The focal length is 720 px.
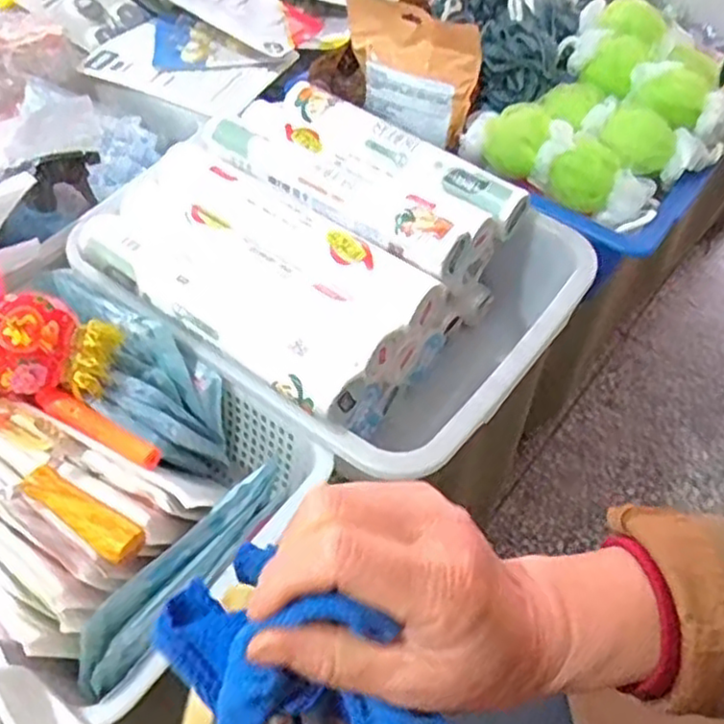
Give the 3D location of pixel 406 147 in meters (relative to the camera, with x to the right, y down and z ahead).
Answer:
(0.048, -0.229, 0.772)

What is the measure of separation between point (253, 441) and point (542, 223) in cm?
37.0

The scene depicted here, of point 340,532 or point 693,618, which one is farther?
point 693,618

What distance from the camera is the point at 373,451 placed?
583 mm

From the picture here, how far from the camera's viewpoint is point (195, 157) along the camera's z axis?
73.2 centimetres

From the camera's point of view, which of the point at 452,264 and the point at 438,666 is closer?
the point at 438,666

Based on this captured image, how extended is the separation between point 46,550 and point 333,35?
0.761 meters

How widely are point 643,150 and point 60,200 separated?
628mm

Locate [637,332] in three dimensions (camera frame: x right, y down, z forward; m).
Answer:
(0.560, -0.060, 1.472)

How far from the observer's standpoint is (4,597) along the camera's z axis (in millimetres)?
484

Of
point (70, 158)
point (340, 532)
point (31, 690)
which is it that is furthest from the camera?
point (70, 158)

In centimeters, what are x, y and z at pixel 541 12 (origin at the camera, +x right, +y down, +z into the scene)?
(22.4, -43.7, 90.5)

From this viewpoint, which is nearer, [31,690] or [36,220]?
[31,690]

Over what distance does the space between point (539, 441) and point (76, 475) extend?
91.9cm

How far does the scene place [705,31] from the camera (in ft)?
3.883

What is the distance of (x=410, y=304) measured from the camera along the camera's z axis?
0.597 meters

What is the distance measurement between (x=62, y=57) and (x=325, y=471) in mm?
687

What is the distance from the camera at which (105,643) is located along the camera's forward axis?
0.512m

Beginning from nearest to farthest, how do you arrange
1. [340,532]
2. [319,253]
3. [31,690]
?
[340,532] → [31,690] → [319,253]

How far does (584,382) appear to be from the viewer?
4.509 feet

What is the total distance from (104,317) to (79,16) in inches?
23.45

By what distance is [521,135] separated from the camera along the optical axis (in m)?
0.758

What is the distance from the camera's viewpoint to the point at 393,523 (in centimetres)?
25.0
